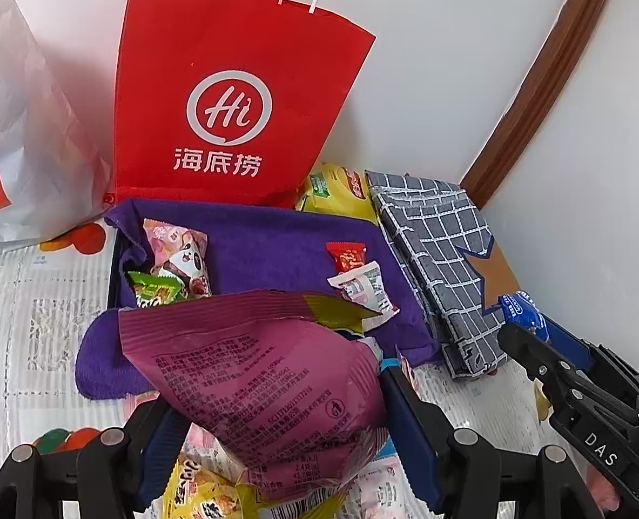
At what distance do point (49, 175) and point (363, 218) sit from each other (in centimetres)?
39.1

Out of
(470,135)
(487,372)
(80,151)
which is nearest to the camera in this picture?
(80,151)

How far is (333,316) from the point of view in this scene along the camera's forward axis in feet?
0.42

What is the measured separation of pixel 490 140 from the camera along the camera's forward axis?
2.067 ft

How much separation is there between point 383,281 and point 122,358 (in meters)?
0.31

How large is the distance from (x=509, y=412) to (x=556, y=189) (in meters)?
0.45

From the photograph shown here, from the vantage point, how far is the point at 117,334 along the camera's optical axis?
22.3 centimetres

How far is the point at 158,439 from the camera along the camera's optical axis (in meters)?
0.07

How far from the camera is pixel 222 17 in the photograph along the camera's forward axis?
0.22m

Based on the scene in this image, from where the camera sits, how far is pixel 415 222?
1.697ft

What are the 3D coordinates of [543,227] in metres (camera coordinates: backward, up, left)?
(-0.577, 0.075, -0.469)

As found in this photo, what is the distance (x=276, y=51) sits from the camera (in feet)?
0.85

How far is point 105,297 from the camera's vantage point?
27.4 cm

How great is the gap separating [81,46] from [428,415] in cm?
45.3

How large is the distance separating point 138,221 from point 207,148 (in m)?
0.11

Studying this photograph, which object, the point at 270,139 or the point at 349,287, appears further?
the point at 349,287

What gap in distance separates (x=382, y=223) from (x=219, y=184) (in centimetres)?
25.0

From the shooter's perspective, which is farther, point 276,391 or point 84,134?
point 84,134

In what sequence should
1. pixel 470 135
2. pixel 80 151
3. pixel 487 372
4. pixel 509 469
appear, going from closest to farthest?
pixel 509 469 → pixel 80 151 → pixel 487 372 → pixel 470 135

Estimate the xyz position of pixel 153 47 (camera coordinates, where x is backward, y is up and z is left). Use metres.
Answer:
(-0.215, 0.186, 0.134)

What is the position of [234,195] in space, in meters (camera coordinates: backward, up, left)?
(-0.376, 0.076, 0.098)

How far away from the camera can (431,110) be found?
532 mm

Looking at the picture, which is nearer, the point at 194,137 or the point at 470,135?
the point at 194,137
